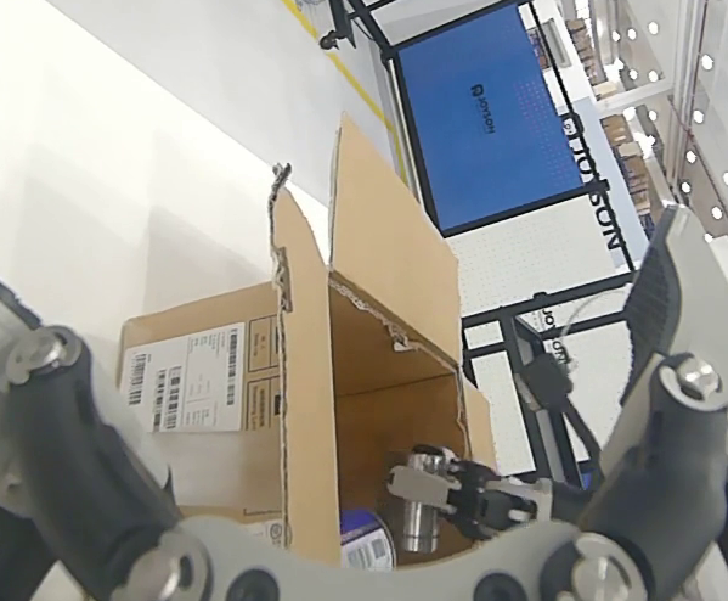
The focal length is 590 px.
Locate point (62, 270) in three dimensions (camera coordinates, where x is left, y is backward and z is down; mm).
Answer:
(193, -377, -19)

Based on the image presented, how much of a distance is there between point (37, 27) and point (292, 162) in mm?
1882

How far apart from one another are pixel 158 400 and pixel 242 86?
184.8 cm

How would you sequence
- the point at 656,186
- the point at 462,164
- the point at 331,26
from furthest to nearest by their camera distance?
1. the point at 656,186
2. the point at 462,164
3. the point at 331,26

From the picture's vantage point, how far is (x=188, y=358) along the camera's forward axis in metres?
0.369

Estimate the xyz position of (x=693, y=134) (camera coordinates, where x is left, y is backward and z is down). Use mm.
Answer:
(-3385, -5631, -1661)

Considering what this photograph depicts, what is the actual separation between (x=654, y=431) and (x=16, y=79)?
1.408ft

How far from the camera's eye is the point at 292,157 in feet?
7.383

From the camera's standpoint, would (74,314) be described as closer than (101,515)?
No

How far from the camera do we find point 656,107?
17.896 feet

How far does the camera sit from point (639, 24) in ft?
16.640

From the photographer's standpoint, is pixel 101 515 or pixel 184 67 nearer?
pixel 101 515

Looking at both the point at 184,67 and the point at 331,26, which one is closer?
the point at 184,67

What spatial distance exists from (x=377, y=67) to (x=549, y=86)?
1.133 metres

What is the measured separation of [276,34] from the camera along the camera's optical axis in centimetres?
235.8

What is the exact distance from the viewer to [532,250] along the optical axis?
10.900 ft

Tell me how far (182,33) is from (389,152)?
6.097 feet

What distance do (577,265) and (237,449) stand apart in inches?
123.87

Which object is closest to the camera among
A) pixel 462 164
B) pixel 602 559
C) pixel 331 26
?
pixel 602 559

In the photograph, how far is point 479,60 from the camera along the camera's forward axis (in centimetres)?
369.2

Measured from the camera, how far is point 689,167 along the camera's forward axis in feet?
18.527

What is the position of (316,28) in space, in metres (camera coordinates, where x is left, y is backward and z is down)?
(0.247, -2.797, -1.376)

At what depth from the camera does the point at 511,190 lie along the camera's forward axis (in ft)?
11.297
